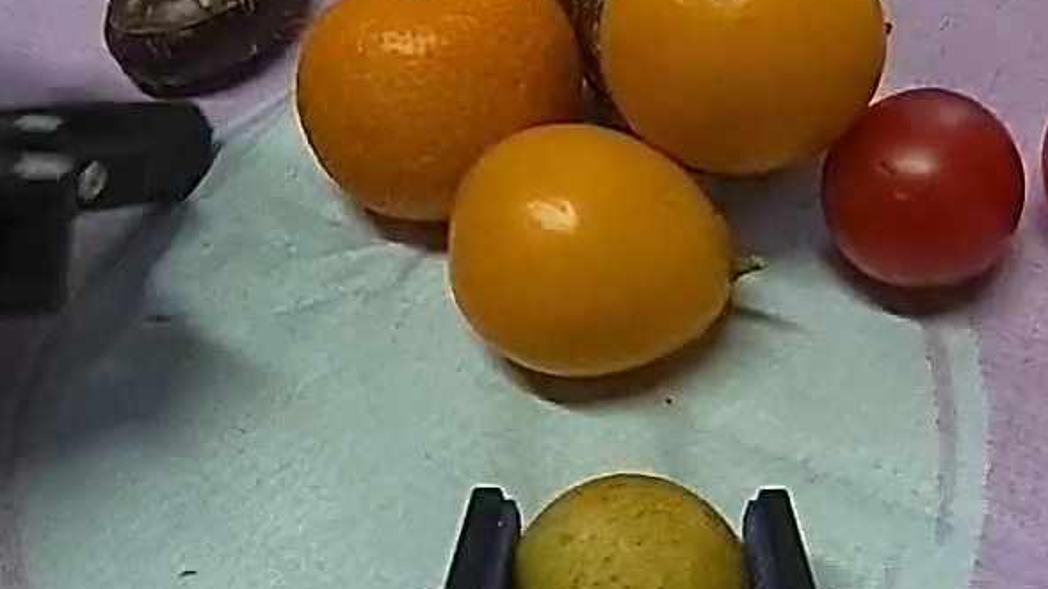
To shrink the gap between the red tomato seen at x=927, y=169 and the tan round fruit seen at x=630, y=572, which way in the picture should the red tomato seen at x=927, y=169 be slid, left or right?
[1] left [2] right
1
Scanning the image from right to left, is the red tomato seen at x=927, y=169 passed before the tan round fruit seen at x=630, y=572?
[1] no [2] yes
2
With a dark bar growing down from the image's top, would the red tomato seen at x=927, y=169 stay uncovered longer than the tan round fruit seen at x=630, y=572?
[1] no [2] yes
1
